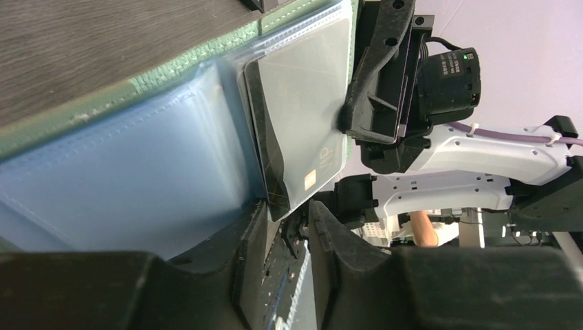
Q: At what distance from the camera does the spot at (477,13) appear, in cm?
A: 58.7cm
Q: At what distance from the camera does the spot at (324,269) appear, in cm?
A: 8.0cm
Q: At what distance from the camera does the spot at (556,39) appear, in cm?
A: 58.5cm
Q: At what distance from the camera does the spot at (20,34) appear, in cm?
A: 19.1cm
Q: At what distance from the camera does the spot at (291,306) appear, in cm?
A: 48.4cm
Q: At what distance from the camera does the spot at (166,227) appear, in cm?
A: 10.4cm
